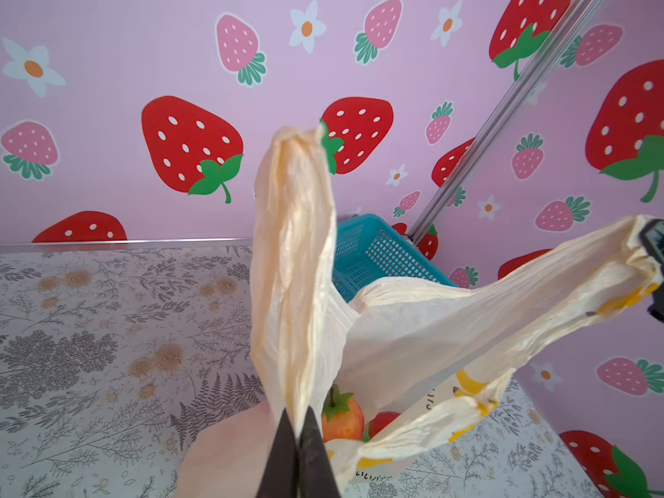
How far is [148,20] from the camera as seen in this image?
364 millimetres

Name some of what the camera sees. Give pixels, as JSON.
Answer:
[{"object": "green cap", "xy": [338, 402]}]

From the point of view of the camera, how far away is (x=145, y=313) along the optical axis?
456 millimetres

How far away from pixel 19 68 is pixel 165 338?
1.334ft

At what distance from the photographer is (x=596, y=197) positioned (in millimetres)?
639

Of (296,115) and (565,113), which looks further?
(565,113)

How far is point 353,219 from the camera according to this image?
0.708 meters

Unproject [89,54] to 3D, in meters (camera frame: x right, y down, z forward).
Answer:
(-0.335, -0.251, 0.356)

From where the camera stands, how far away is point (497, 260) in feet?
2.615

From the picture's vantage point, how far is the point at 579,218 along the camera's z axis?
25.99 inches

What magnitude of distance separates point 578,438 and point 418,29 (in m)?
0.859

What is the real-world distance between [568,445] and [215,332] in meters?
0.814

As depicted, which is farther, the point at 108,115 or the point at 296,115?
the point at 296,115

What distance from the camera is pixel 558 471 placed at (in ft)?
1.912

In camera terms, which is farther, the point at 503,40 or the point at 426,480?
the point at 503,40

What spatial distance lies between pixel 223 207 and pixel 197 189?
7.1cm

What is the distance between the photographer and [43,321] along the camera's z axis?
1.256 feet

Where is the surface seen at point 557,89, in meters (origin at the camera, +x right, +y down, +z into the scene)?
(0.486, -0.323, 0.690)
